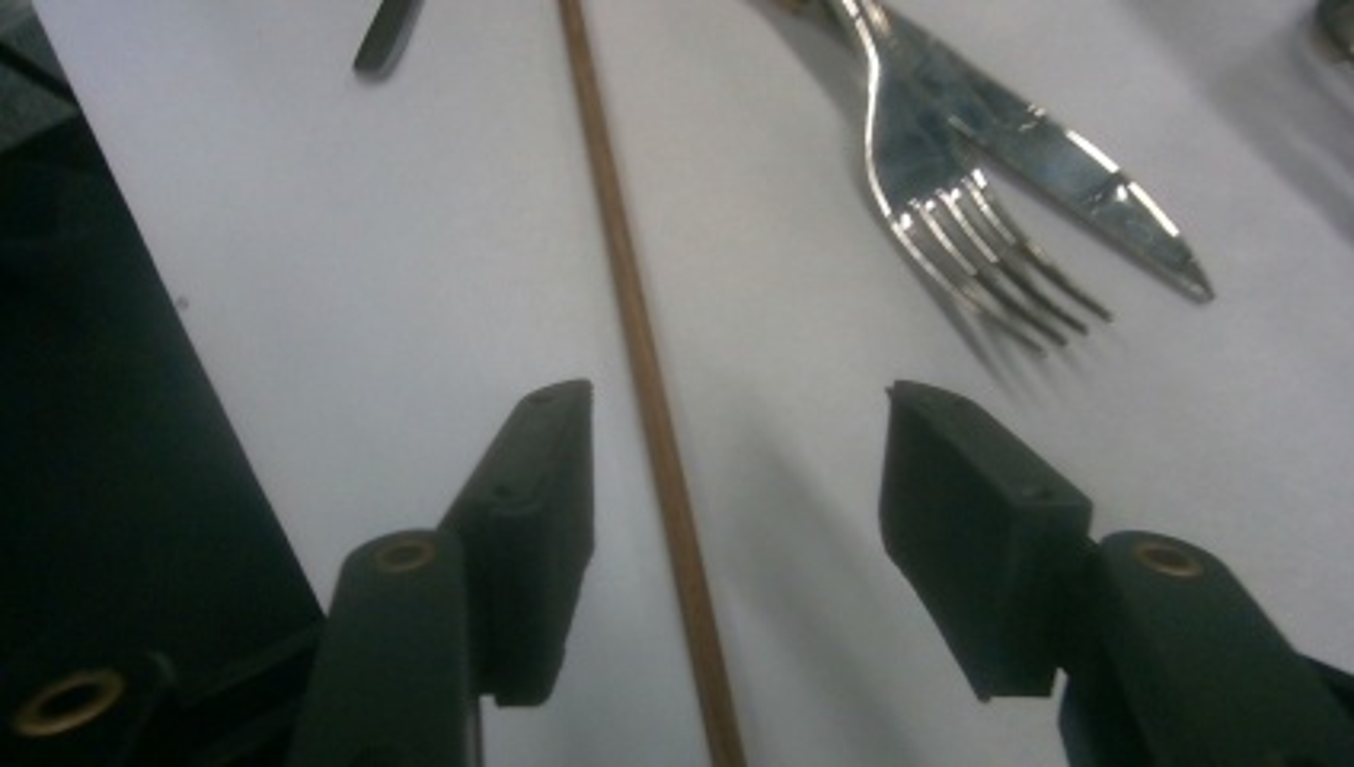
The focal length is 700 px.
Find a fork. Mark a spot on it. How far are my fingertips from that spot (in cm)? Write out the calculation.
Where the fingertips would meet: at (731, 424), depth ≈ 11.2 cm
Fork: at (953, 225), depth ≈ 14.7 cm
Ahead = object depth - fingertip depth = 14.7 - 11.2 = 3.5 cm
Right of the fingertips ≈ 5.0 cm
Down from the fingertips ≈ -4.0 cm
Total distance = √(ahead² + right² + down²) = √(3.5² + 5.0² + (-4.0)²) = 7.3 cm
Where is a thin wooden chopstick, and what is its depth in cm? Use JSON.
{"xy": [665, 458], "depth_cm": 13.9}
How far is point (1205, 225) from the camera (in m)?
0.144
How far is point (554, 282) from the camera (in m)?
0.150
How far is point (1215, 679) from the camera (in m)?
0.050
